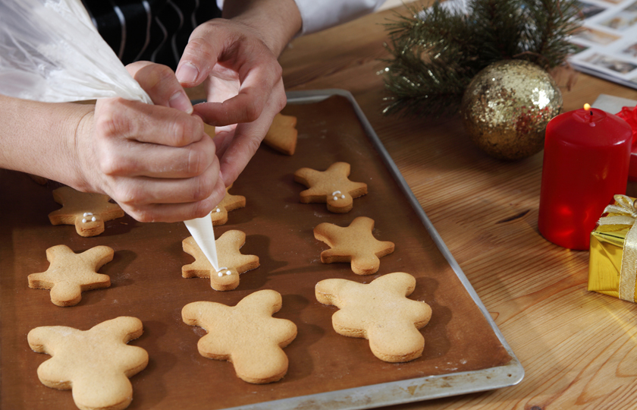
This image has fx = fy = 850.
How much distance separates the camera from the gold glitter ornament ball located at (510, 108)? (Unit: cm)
Approximately 70.3 cm.
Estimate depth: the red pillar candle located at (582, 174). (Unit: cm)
Approximately 61.9 cm.
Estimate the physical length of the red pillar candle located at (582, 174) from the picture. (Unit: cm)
Approximately 10.3 cm.
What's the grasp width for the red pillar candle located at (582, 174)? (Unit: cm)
Approximately 6.3 cm.
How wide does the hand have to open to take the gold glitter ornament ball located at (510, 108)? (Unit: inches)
Approximately 3.3 in.
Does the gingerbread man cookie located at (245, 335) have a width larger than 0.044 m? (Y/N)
Y.
